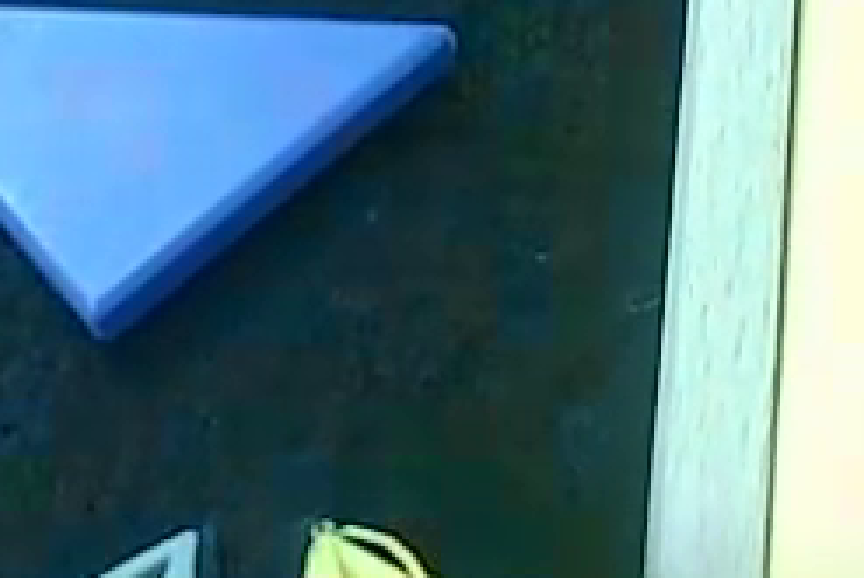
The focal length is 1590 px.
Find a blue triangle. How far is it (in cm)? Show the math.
Location: (124, 138)
Edges: (128, 324), (140, 16)
Apparent size = √((140 − 128)² + (324 − 16)²) = 308 px
True size ≈ 3.1 cm
Depth = focal length × true size ÷ apparent size = 1590 × 3.1 ÷ 308 = 16.0 cm
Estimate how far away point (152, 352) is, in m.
0.160
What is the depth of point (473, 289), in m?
0.160
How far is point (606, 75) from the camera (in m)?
0.165
